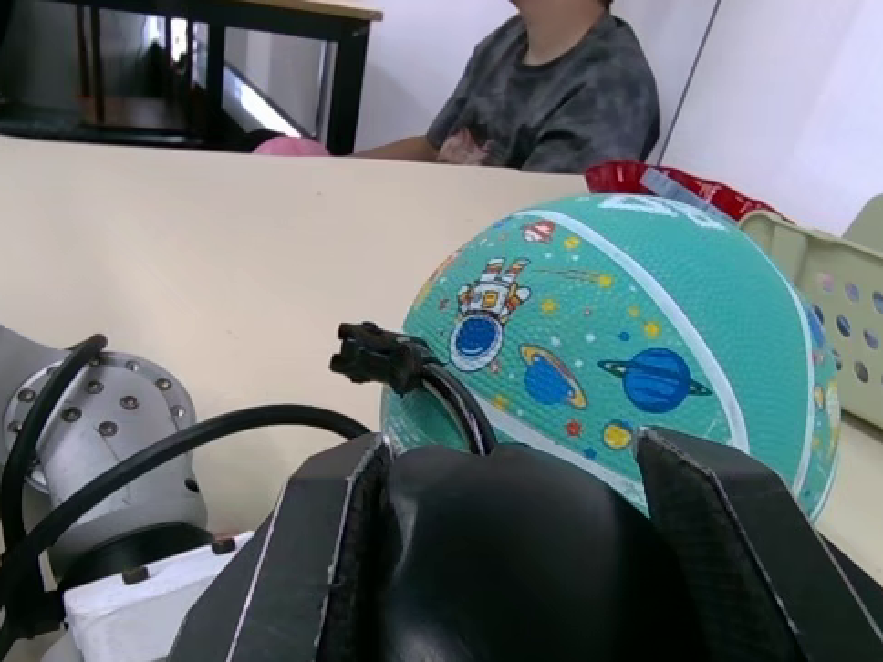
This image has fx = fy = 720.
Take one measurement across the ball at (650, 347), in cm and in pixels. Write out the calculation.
Real size ≈ 14.7 cm
Endpoints: (459, 252), (836, 440)
Size in pixels = √((836 - 459)² + (440 - 252)²) = 421 px
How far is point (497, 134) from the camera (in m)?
1.187
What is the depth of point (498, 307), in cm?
23.5
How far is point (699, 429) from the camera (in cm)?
21.0
